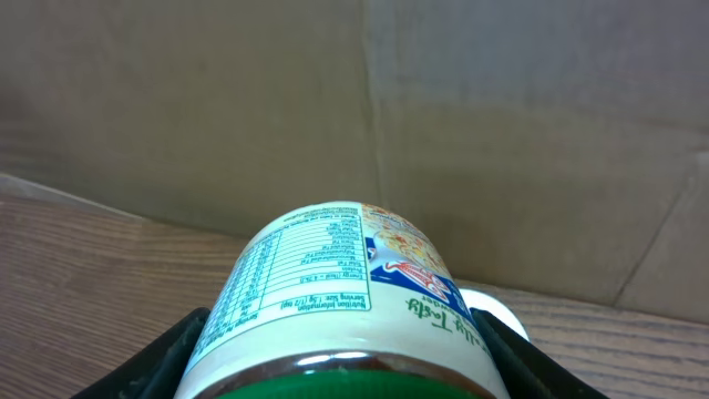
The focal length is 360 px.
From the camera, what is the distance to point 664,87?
0.136 meters

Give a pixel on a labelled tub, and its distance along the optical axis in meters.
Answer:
(331,289), 0.070 meters

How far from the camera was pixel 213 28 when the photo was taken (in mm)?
193

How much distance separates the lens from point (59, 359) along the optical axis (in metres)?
0.248

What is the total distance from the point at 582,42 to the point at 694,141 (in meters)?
0.063

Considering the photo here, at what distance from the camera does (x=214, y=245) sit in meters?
0.314

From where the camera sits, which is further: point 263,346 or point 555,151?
point 555,151

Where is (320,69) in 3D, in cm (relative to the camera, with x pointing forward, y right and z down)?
(18.5, -1.6, -6.6)

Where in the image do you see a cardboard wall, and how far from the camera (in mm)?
[222, 100], 225 mm

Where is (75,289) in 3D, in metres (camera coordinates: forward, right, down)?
(0.297, -0.230, 0.077)

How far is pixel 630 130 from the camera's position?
150mm

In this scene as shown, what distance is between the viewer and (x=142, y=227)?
0.346 m

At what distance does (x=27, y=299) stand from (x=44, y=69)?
188mm

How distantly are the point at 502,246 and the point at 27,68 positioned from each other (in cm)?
37.8

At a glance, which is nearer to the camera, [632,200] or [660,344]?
[632,200]

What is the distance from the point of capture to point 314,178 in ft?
0.787

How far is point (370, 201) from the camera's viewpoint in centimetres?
23.4

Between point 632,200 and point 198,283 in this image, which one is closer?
point 632,200

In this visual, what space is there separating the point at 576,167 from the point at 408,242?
0.124 meters
